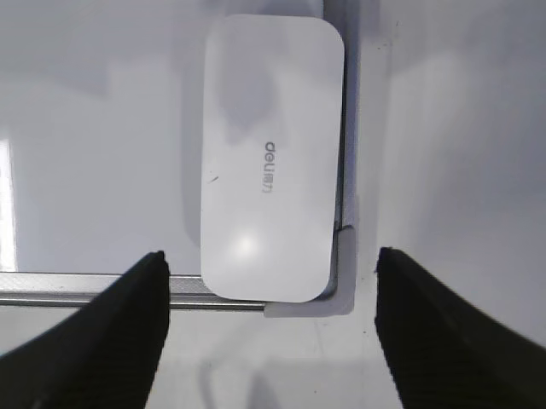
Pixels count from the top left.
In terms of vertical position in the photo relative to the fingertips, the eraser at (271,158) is further up.
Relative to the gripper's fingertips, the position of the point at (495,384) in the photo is lower.
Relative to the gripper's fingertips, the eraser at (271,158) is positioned 0cm to the right, 1cm up and 7cm forward.
